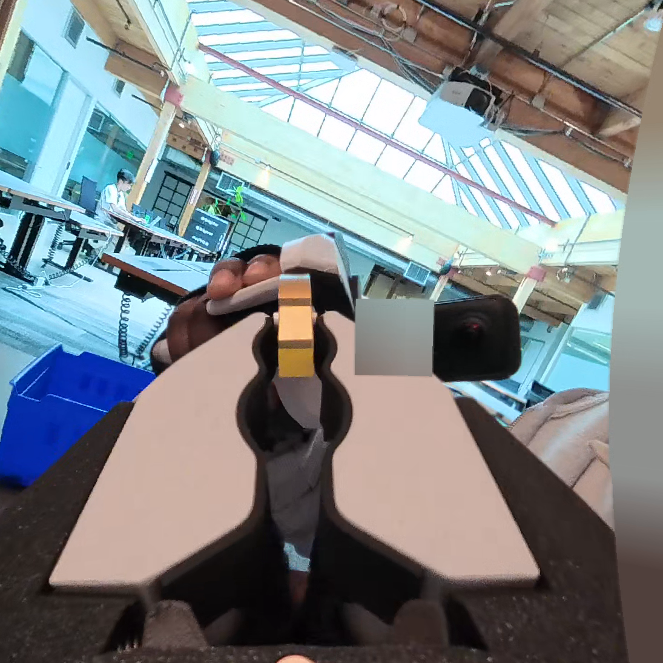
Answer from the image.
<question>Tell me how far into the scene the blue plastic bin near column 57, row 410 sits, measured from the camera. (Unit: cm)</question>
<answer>44.1 cm, roughly.</answer>
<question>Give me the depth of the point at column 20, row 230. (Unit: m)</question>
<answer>About 3.833 m from the camera.</answer>
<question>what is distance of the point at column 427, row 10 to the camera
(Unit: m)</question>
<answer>About 4.200 m from the camera.</answer>
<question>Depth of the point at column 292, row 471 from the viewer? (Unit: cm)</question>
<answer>30.4 cm.</answer>
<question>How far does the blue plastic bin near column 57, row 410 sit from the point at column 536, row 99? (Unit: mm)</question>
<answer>My estimate is 4847 mm.</answer>
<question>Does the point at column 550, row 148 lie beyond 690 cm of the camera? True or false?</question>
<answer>false</answer>
